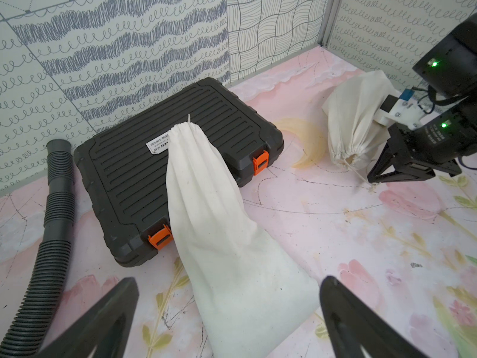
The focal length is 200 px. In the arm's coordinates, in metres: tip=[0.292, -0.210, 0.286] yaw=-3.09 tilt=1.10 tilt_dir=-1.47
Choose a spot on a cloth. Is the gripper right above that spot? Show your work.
Cloth: pixel (257, 295)
Going straight down, the gripper lands at: (244, 314)
Error right in the image ≈ 0.017 m
Error up in the image ≈ 0.017 m
Image right, in the arm's axes = (cos(yaw), sin(yaw)) = (cos(-3.09), sin(-3.09)) = (-0.999, -0.052)
Image up, in the arm's axes = (-sin(yaw), cos(yaw)) = (0.052, -0.999)
Move = error right × image right + error up × image up = 0.017 × (-0.999, -0.052) + 0.017 × (0.052, -0.999) = (-0.016, -0.018) m
Goal = tip + move = (0.292, -0.210) + (-0.016, -0.018) = (0.276, -0.228) m
Length of the move = √((-0.016)² + (-0.018)²) = 0.024 m
Lined up (within 0.02 m)? 0.024 ≥ 0.02, so no
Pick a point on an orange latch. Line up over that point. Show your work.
Orange latch: pixel (161, 237)
Going straight down, the gripper lands at: (244, 314)
Error right in the image ≈ -0.133 m
Error up in the image ≈ 0.101 m
Image right, in the arm's axes = (cos(yaw), sin(yaw)) = (cos(-3.09), sin(-3.09)) = (-0.999, -0.052)
Image up, in the arm's axes = (-sin(yaw), cos(yaw)) = (0.052, -0.999)
Move = error right × image right + error up × image up = -0.133 × (-0.999, -0.052) + 0.101 × (0.052, -0.999) = (0.138, -0.094) m
Goal = tip + move = (0.292, -0.210) + (0.138, -0.094) = (0.430, -0.304) m
Length of the move = √(0.138² + (-0.094)²) = 0.167 m
Lined up already (within 0.02 m)? 0.167 ≥ 0.02, so no
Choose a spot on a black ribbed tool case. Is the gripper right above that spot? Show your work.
Black ribbed tool case: pixel (123, 173)
Going straight down, the gripper lands at: (244, 314)
Error right in the image ≈ -0.215 m
Error up in the image ≈ 0.207 m
Image right, in the arm's axes = (cos(yaw), sin(yaw)) = (cos(-3.09), sin(-3.09)) = (-0.999, -0.052)
Image up, in the arm's axes = (-sin(yaw), cos(yaw)) = (0.052, -0.999)
Move = error right × image right + error up × image up = -0.215 × (-0.999, -0.052) + 0.207 × (0.052, -0.999) = (0.226, -0.196) m
Goal = tip + move = (0.292, -0.210) + (0.226, -0.196) = (0.518, -0.406) m
Length of the move = √(0.226² + (-0.196)²) = 0.299 m
Lined up (within 0.02 m)? 0.299 ≥ 0.02, so no
